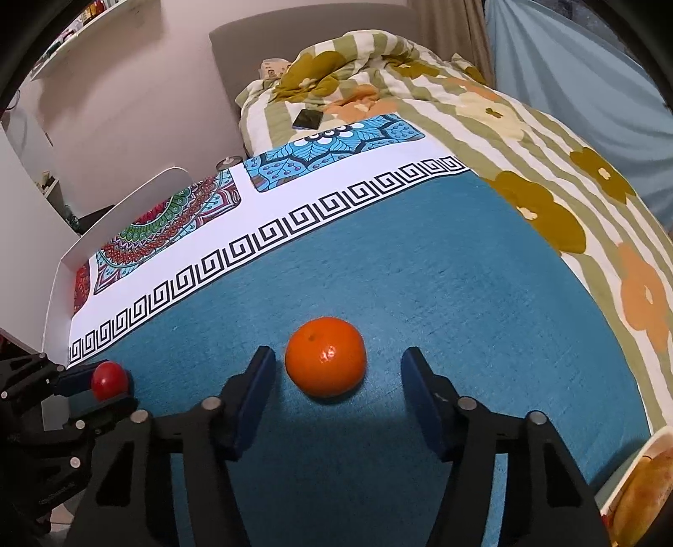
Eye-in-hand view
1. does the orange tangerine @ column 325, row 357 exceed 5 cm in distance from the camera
Yes
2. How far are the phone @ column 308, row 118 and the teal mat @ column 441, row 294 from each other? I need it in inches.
29 in
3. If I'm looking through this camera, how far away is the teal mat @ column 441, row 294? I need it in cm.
14 cm
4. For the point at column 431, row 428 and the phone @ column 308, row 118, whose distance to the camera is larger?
The phone @ column 308, row 118
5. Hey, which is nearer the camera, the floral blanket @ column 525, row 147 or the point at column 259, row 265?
The point at column 259, row 265
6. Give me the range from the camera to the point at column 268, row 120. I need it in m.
0.65 m
